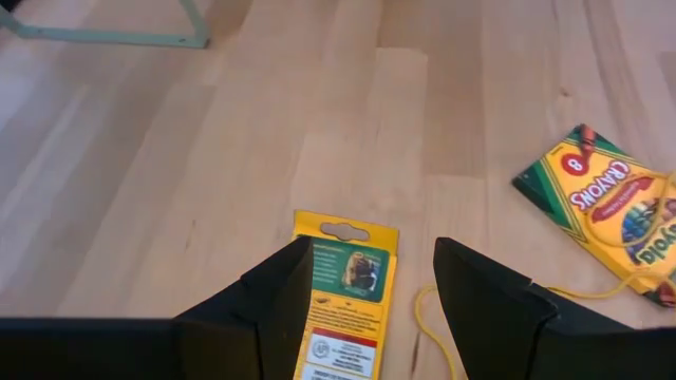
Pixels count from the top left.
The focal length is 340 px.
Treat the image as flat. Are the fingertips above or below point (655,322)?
Above.
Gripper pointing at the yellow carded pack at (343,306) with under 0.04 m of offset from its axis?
Nope.
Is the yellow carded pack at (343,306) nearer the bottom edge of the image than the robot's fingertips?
Yep.
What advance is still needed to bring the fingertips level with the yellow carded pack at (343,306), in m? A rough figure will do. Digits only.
0.08
